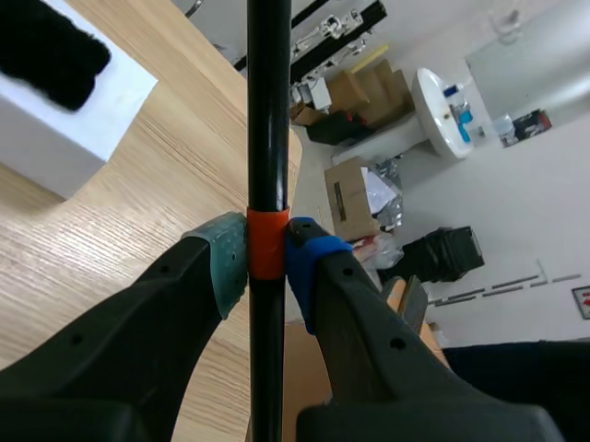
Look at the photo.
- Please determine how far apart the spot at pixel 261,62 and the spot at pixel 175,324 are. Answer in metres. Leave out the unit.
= 0.07
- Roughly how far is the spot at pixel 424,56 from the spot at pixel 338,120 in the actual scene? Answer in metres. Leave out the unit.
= 0.72
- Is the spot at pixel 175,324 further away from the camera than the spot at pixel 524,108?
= no
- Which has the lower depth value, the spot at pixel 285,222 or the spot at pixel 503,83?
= spot at pixel 285,222
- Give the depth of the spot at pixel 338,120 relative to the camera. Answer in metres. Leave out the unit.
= 2.15
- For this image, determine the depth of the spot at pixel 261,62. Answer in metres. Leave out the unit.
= 0.09
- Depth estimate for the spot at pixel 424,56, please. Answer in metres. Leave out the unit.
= 2.27
